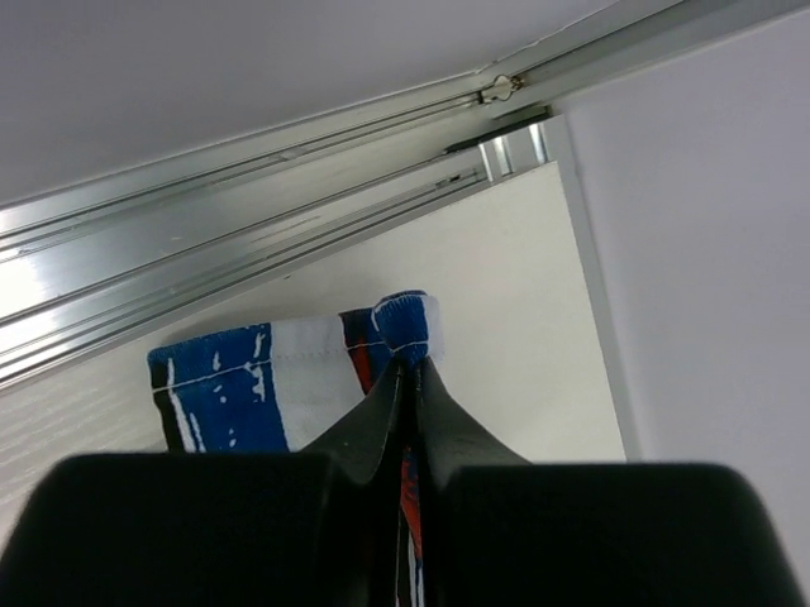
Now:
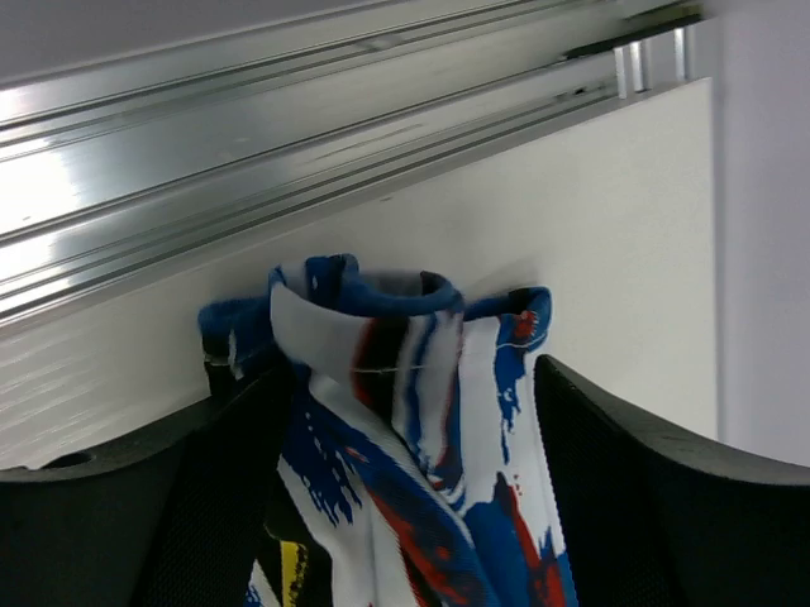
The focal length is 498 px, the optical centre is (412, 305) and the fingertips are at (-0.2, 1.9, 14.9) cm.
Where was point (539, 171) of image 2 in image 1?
[423, 244]
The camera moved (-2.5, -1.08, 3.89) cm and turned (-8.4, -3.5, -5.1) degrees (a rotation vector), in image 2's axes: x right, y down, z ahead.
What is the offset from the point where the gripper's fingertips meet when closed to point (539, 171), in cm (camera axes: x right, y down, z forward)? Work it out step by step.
In image 1: (423, 244)
Lens distortion: small
With the camera's turn undone = (423, 244) rotated by (8.4, 3.5, 5.1) degrees = (463, 170)
Parallax in x = 463 - 539 = -76 px
Pixels from centre = 463 - 412 = 51 px
Depth = (focal length · move right - pixels from centre · move ahead) / parallax = (498 · (-2.5) - 51 · 3.89) / (-76) = (-1245 - 198.39) / (-76) = -1443.39 / (-76) = 19.0 cm
Right of the camera = (x - centre x) · depth / focal length = (539 - 412) · 19.0 / 498 = 4.8 cm
Down from the camera = (y - centre y) · depth / focal length = (171 - 305) · 19.0 / 498 = -5.1 cm
From the fingertips = (right, down, depth) - fingertips = (4.8, -5.1, 19.0) - (-0.2, 1.9, 14.9) = (5.0, -7.0, 4.1) cm
Between the fingers? no
